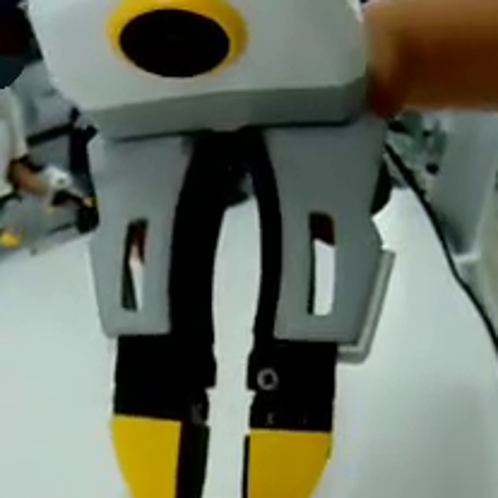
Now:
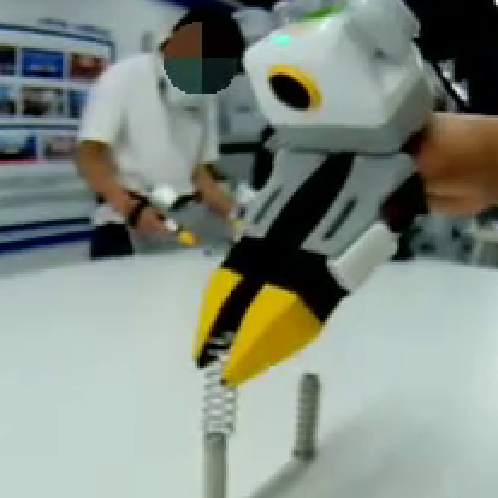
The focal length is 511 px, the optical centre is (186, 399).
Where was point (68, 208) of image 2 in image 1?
out of view
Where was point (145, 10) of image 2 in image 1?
out of view
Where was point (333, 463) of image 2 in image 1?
hidden
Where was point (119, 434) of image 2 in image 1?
out of view
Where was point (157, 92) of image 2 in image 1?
out of view
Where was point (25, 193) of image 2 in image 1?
out of view
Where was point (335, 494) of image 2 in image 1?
out of view
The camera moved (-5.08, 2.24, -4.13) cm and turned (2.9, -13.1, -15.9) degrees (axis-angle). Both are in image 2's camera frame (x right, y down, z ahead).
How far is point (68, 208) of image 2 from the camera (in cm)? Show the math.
Match in image 1: out of view, so can't triangulate
Depth by eye ≈ 248.1 cm
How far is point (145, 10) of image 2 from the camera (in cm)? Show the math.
Match in image 1: out of view, so can't triangulate
Depth by eye ≈ 236.3 cm
